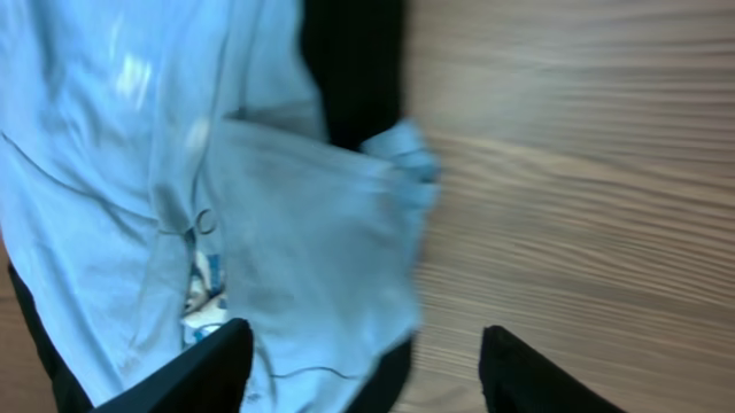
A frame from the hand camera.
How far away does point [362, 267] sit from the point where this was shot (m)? Close to 0.21 m.
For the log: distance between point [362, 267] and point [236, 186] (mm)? About 82 mm apart.
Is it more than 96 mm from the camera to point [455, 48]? yes
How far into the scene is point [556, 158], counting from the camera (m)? 0.20 m, roughly.
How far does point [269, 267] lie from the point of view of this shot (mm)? I'd say 212 mm.
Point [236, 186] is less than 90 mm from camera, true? no
